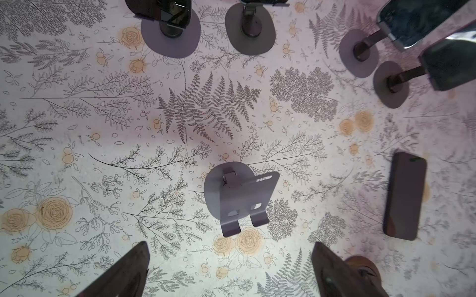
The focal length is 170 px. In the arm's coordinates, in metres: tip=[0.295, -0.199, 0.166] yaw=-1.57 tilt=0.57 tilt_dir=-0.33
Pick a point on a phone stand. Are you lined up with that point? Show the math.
Phone stand: pixel (228, 207)
Spot straight below the gripper: (207, 200)
Error right in the image ≈ 0.015 m
Error up in the image ≈ 0.007 m, ignoring height (the point only appears below the landing spot because of the viewpoint)
Image right, in the arm's axes = (cos(yaw), sin(yaw)) = (cos(-1.57), sin(-1.57)) = (0.001, -1.000)
Image up, in the arm's axes = (-sin(yaw), cos(yaw)) = (1.000, 0.001)
Move = error right · image right + error up · image up = 0.015 · (0.001, -1.000) + 0.007 · (1.000, 0.001) = (0.007, -0.015) m
Target = tip + move = (0.295, -0.199) + (0.007, -0.015) = (0.302, -0.214) m
Distance to move = √(0.007² + (-0.015)²) = 0.017 m
Lined up (within 0.02 m)? 0.017 < 0.02, so yes
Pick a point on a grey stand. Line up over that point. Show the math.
Grey stand: pixel (174, 42)
Spot straight below the gripper: (207, 200)
Error right in the image ≈ -0.052 m
Error up in the image ≈ 0.220 m
Image right, in the arm's axes = (cos(yaw), sin(yaw)) = (cos(-1.57), sin(-1.57)) = (0.001, -1.000)
Image up, in the arm's axes = (-sin(yaw), cos(yaw)) = (1.000, 0.001)
Move = error right · image right + error up · image up = -0.052 · (0.001, -1.000) + 0.220 · (1.000, 0.001) = (0.220, 0.052) m
Target = tip + move = (0.295, -0.199) + (0.220, 0.052) = (0.515, -0.147) m
Distance to move = √(0.220² + 0.052²) = 0.226 m
Lined up before moving (within 0.02 m)? 0.226 ≥ 0.02, so no
